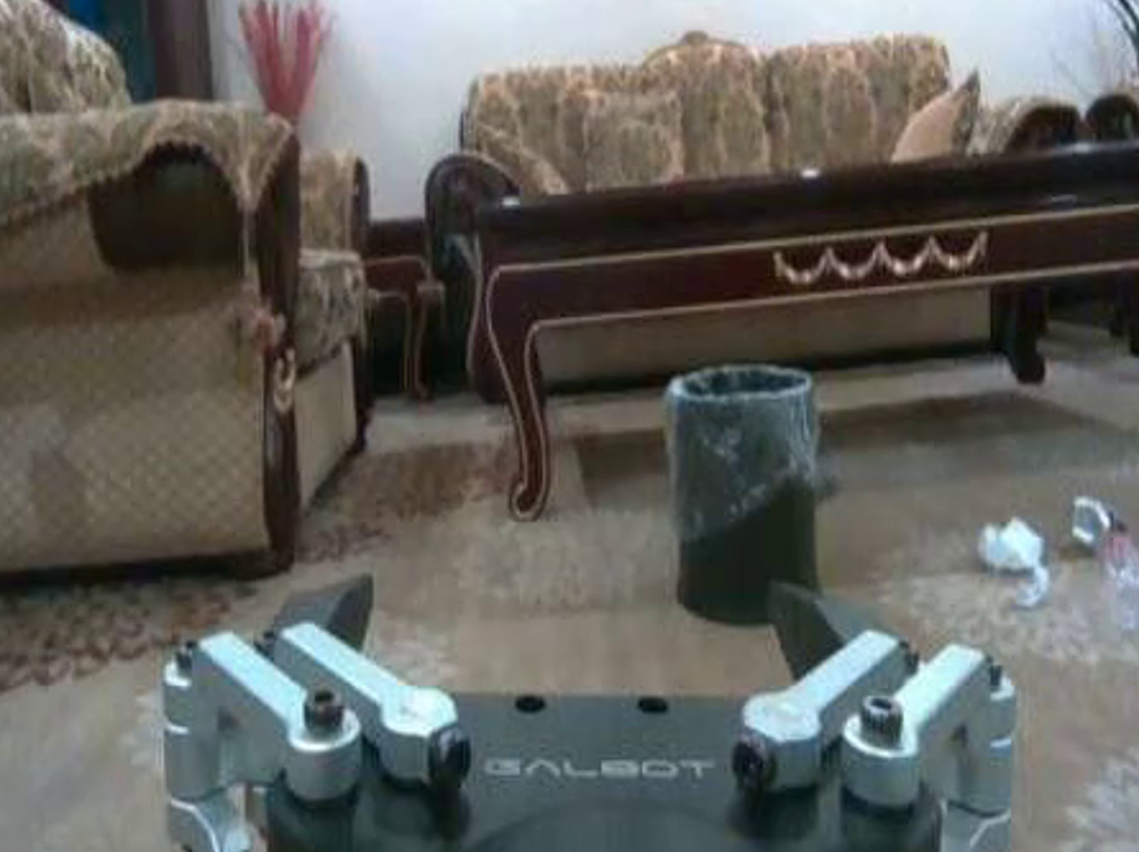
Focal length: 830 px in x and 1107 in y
I want to know how far the trash bin is from the camera. [cm]
=> 119.3 centimetres
I'd like to know the width of the trash bin. [cm]
=> 20.9 centimetres
